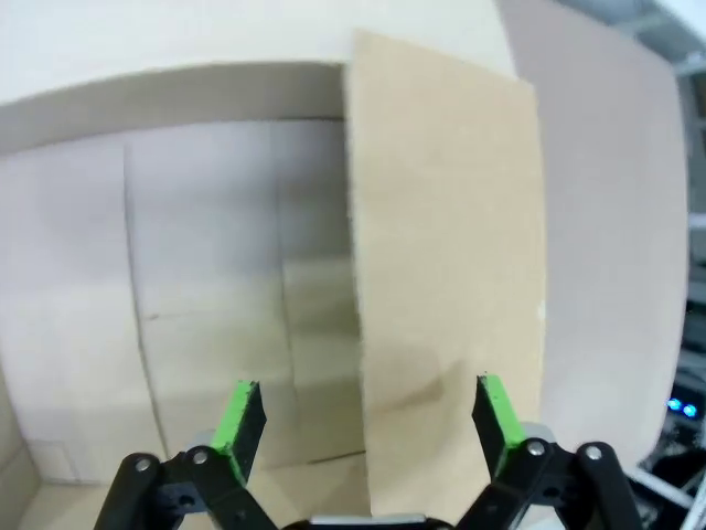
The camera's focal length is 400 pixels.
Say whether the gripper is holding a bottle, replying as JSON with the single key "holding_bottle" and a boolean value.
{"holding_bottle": false}
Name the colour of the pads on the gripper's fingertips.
The pads on the fingertips are bright green.
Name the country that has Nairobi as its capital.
Nairobi is the capital of Kenya.
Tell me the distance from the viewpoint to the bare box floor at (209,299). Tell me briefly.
The camera is 9.8in from the bare box floor at (209,299).
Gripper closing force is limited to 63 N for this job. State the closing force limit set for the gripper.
63 N
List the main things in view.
Open cardboard box, box flaps, gripper fingers, blue lights
